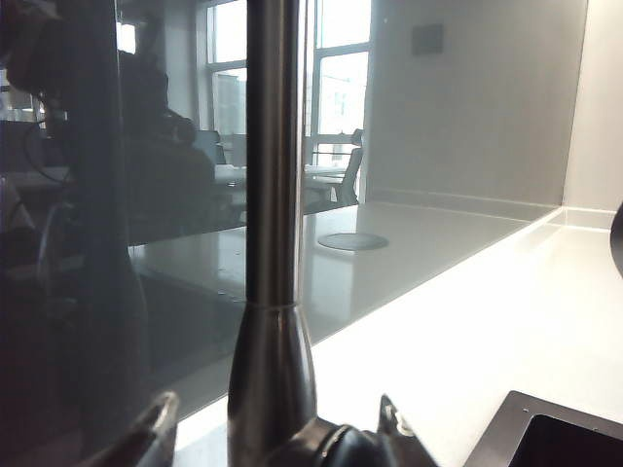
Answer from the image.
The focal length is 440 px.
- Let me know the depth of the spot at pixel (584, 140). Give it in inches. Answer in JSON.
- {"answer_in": 44.6}
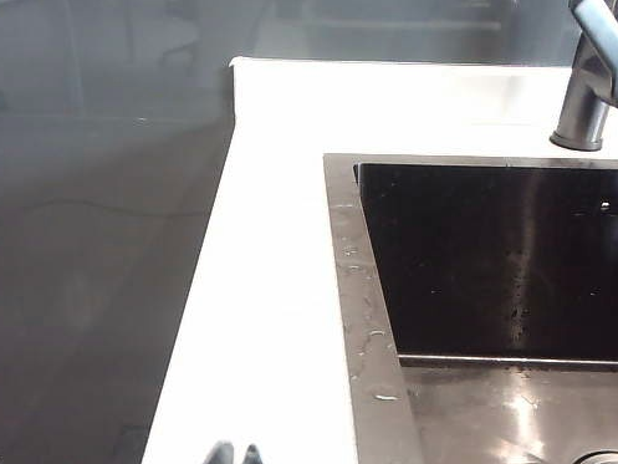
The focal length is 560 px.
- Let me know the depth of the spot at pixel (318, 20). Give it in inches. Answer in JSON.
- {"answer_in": 22.6}
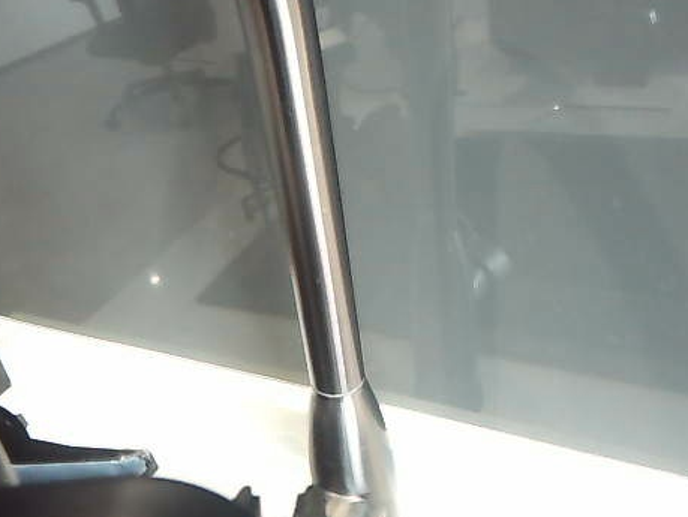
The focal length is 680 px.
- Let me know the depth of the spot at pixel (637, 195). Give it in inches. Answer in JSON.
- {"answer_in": 10.9}
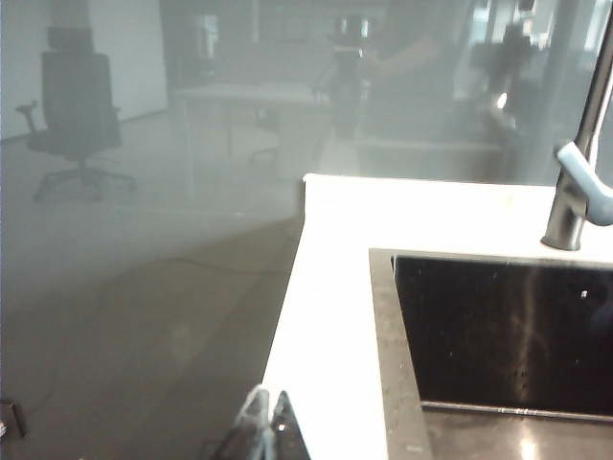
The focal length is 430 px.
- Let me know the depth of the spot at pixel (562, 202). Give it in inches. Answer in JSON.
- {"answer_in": 20.6}
